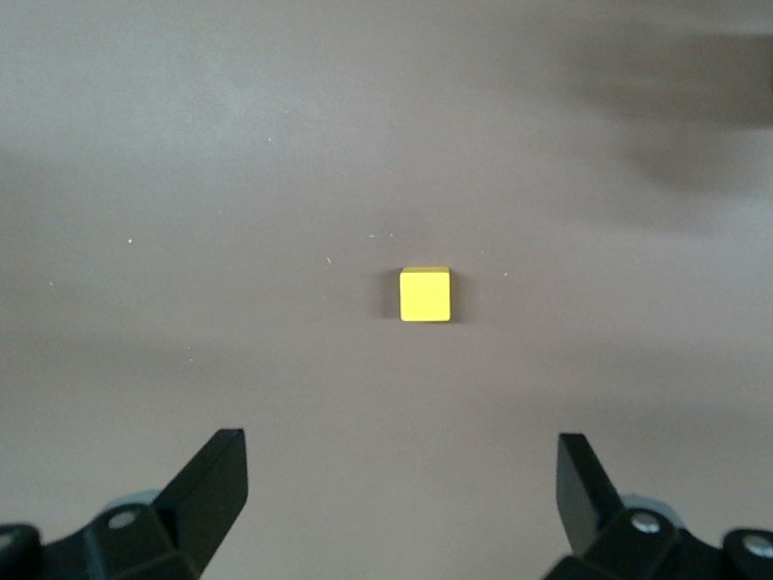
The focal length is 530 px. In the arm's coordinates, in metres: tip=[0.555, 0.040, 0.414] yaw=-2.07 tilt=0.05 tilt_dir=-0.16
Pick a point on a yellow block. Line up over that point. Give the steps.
Yellow block: at (425, 285)
Spot straight below the gripper: (434, 287)
Error right in the image ~ -0.009 m
Error up in the image ~ 0.001 m
Image right, in the arm's axes = (cos(yaw), sin(yaw)) = (cos(-2.07), sin(-2.07)) = (-0.479, -0.878)
Image up, in the arm's axes = (-sin(yaw), cos(yaw)) = (0.878, -0.479)
Move = error right * image right + error up * image up = -0.009 * (-0.479, -0.878) + 0.001 * (0.878, -0.479) = (0.005, 0.007) m
Target = tip + move = (0.555, 0.040) + (0.005, 0.007) = (0.560, 0.047) m
Distance to move = sqrt(0.005**2 + 0.007**2) = 0.009 m
Lined up before the move (within 0.02 m)? 0.009 < 0.02, so yes
